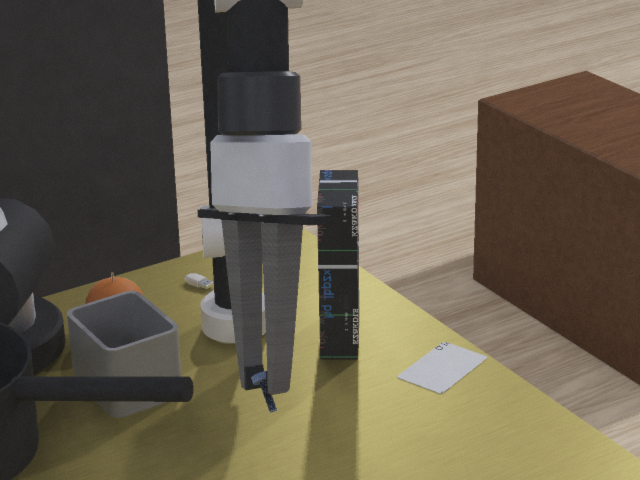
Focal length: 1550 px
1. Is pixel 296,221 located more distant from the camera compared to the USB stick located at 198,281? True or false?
false
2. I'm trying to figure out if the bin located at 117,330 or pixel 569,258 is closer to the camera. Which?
the bin located at 117,330
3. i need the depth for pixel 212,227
1.56 metres
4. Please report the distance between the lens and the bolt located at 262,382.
1.09 metres
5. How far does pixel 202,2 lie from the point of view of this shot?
1.48 metres
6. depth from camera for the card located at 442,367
1.56 metres
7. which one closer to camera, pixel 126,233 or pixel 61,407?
pixel 61,407
